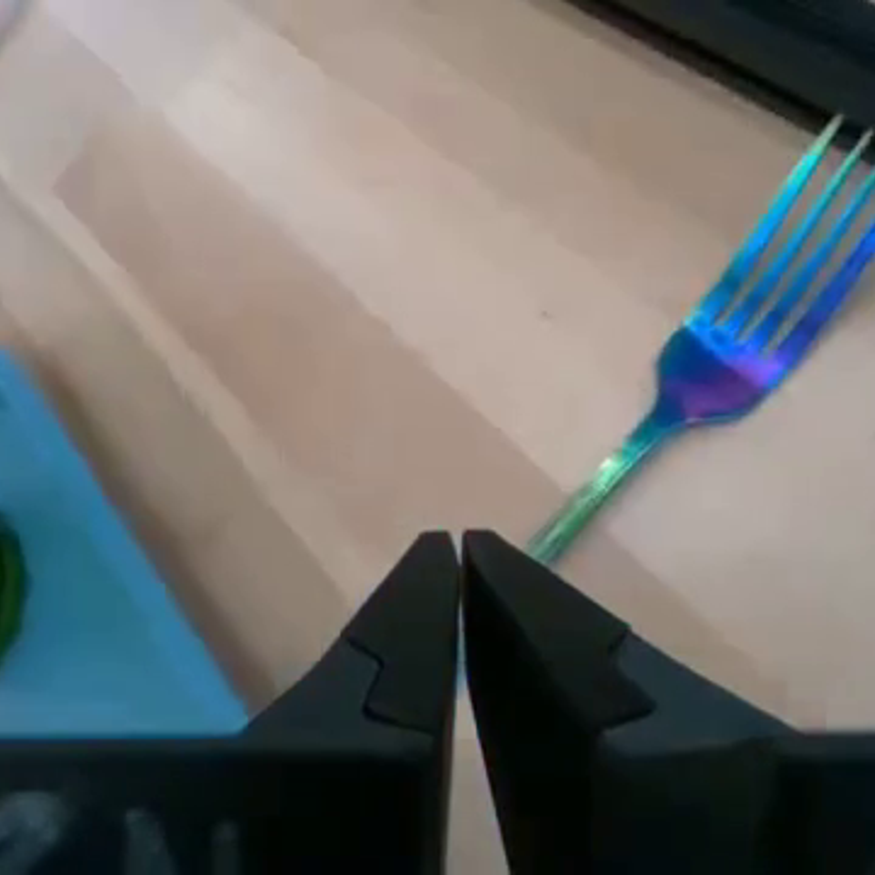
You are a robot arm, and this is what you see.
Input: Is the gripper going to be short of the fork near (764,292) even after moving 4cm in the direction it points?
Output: yes
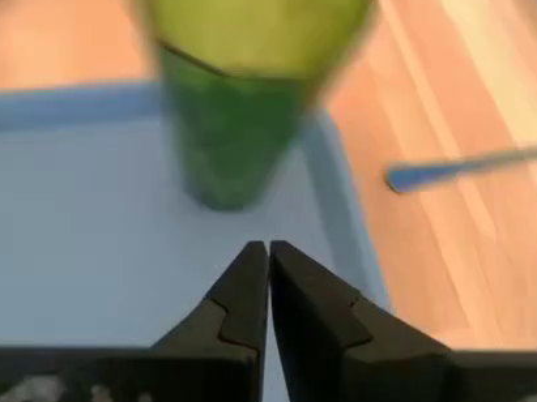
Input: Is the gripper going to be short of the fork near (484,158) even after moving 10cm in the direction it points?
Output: yes
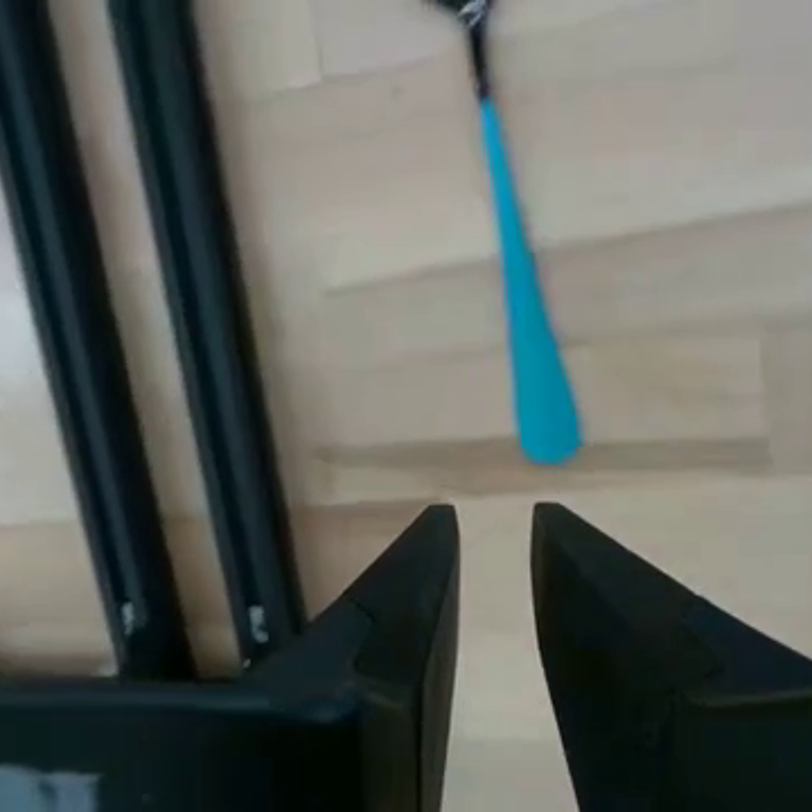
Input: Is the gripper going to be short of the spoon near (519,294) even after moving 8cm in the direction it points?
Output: yes
